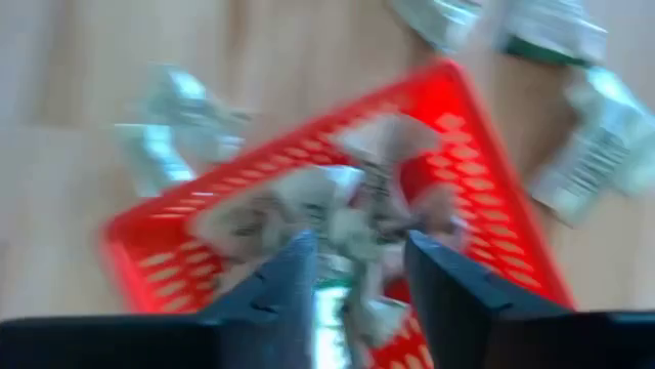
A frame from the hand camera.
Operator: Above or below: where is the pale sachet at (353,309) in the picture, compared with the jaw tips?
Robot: below
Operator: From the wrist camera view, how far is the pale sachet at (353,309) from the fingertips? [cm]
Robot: 5.1 cm
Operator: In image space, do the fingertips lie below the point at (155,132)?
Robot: yes
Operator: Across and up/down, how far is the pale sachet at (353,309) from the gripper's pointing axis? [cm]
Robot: 0.1 cm left / 4.6 cm down
